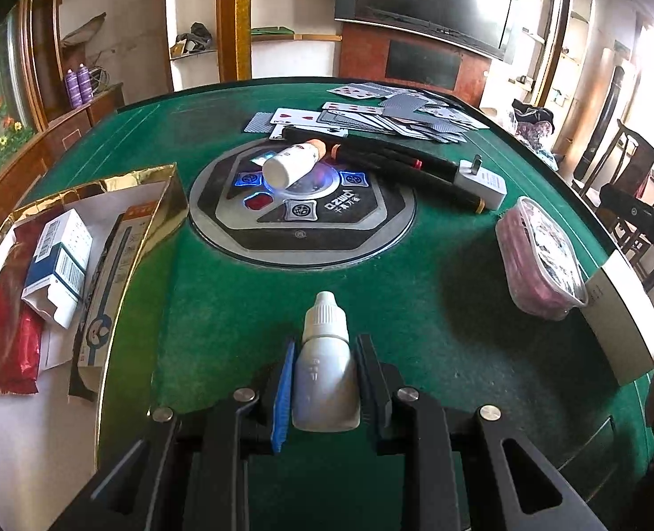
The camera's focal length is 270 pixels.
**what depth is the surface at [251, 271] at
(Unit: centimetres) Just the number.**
15.8

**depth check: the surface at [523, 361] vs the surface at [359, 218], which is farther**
surface at [359, 218]

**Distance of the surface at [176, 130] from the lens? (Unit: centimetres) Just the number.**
30.1

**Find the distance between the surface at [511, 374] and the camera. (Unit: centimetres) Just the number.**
12.3

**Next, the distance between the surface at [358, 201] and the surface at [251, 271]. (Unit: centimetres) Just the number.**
9.9

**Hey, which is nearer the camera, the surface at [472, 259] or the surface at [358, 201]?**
surface at [472, 259]

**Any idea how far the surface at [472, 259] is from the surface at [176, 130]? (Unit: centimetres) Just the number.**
38.1

